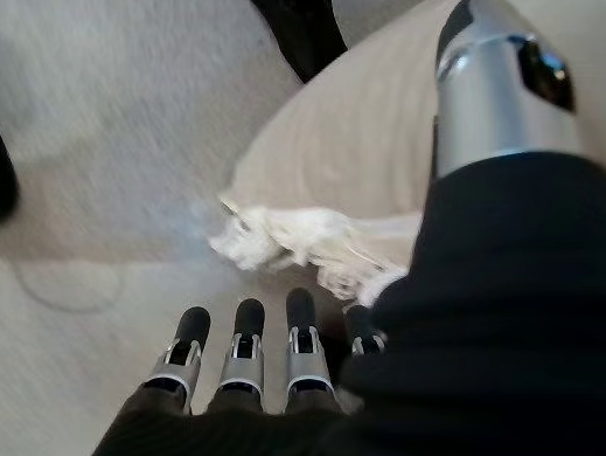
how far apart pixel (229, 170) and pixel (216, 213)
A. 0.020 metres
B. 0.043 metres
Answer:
B
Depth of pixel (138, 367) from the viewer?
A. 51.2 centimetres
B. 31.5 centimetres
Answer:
B
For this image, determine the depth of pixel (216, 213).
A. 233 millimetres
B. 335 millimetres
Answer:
B
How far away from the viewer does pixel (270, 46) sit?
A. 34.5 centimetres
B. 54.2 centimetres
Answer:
A
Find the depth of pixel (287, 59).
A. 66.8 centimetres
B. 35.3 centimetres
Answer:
B
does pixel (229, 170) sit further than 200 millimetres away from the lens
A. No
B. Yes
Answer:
B
